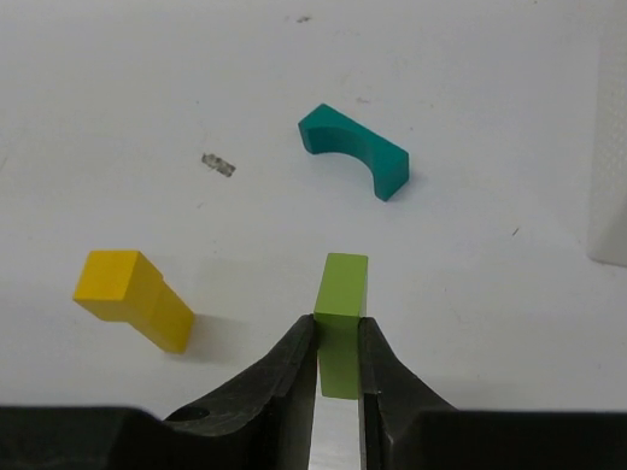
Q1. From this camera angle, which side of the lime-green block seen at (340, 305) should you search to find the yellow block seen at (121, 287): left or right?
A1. left

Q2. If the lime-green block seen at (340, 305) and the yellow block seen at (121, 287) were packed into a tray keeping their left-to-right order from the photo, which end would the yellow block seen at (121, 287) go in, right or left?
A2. left

